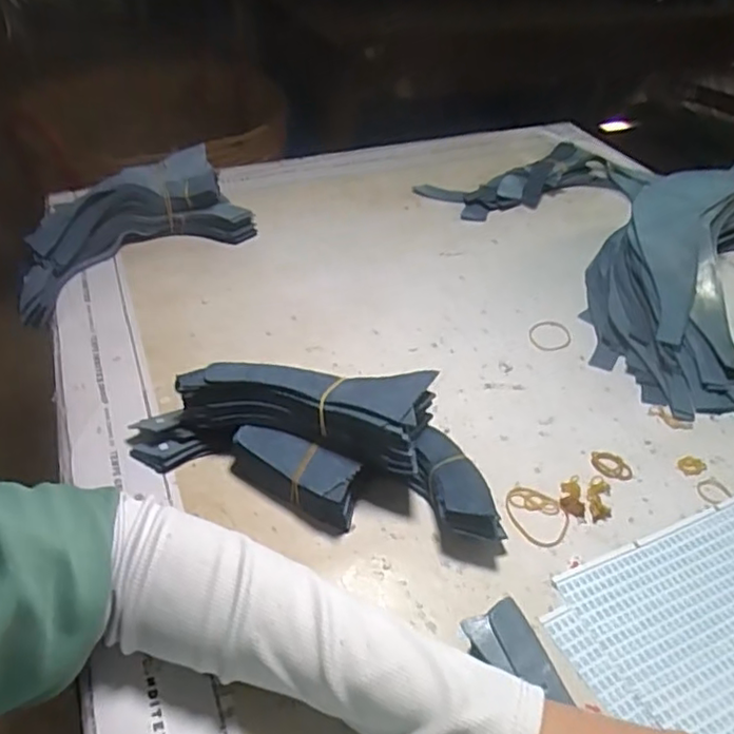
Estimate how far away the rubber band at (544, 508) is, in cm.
42.7
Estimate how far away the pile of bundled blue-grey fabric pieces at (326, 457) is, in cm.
43.2
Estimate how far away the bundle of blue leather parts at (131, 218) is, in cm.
63.6
